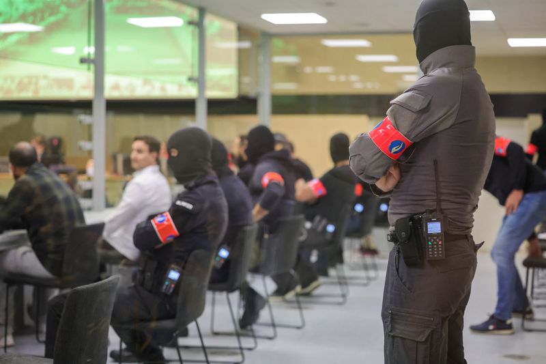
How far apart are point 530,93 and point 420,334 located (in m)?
3.68

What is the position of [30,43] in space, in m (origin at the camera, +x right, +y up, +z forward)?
(-1.54, 0.88, 5.05)

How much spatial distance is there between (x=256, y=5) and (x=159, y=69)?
6.95 ft

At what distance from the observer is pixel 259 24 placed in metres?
5.41

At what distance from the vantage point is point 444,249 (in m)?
2.36

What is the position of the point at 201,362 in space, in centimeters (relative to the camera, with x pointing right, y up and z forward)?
(-39, -99, 438)

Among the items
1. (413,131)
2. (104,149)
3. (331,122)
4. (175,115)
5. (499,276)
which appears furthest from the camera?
(331,122)

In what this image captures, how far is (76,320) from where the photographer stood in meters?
2.50

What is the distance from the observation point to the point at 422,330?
2.34 meters

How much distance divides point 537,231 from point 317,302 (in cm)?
189

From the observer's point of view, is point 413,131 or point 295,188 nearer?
point 413,131

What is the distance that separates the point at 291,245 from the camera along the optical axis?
5219mm

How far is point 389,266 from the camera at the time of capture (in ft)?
8.05

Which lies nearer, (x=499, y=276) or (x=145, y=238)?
(x=145, y=238)

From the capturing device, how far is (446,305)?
7.76 feet

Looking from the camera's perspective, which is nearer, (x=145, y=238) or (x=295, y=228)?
(x=145, y=238)

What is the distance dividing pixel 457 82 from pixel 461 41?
14 cm

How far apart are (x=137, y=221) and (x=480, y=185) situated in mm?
2792

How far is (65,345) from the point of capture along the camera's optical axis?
2.49 metres

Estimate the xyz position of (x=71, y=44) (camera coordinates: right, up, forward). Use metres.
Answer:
(-1.40, 0.95, 5.53)

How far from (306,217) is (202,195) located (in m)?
2.65

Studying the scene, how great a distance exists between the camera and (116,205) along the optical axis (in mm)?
6199

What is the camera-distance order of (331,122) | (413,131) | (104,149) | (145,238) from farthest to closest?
1. (331,122)
2. (104,149)
3. (145,238)
4. (413,131)
